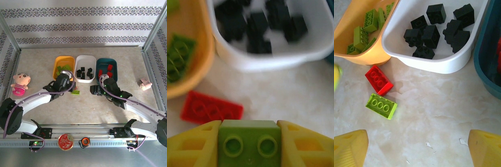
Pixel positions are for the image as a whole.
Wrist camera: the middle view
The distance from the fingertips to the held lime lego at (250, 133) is 0.9 in.
